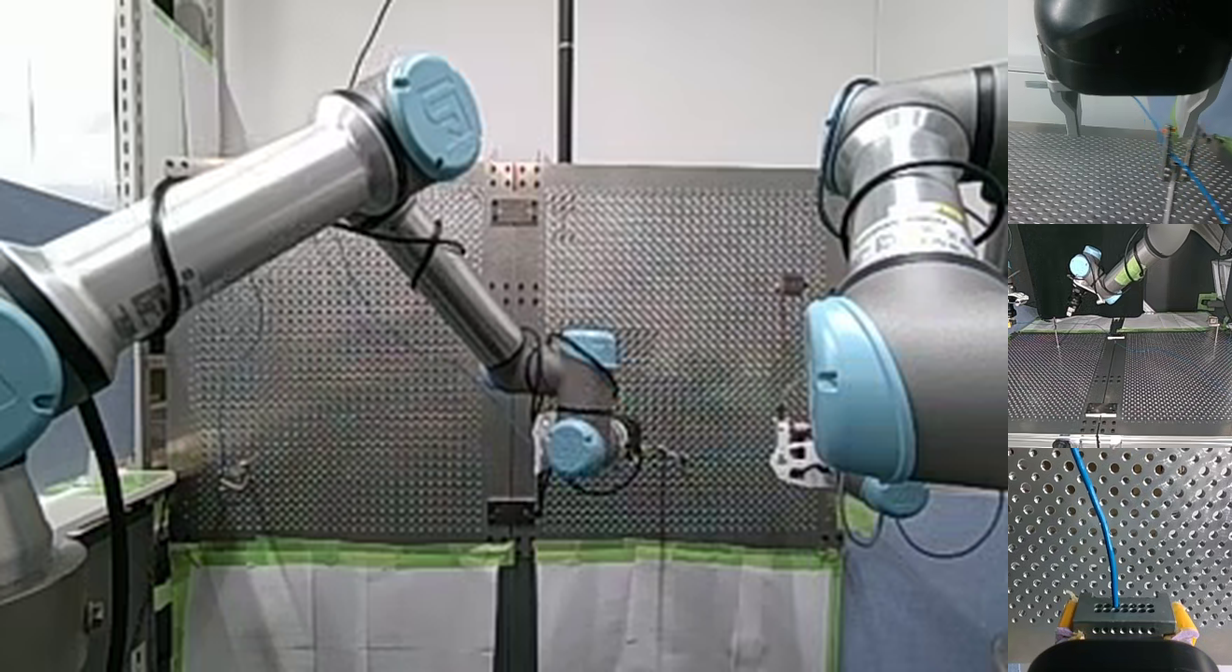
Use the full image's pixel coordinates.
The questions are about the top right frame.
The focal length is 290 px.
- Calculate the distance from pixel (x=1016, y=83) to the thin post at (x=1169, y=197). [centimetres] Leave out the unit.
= 93.8
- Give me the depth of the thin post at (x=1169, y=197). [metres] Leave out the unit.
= 0.314
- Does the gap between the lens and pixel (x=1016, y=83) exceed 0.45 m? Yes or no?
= yes
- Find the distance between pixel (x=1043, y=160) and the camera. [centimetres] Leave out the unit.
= 52.5
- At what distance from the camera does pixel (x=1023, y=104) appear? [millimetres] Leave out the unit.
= 1136
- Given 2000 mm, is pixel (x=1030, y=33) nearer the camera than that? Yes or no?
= yes
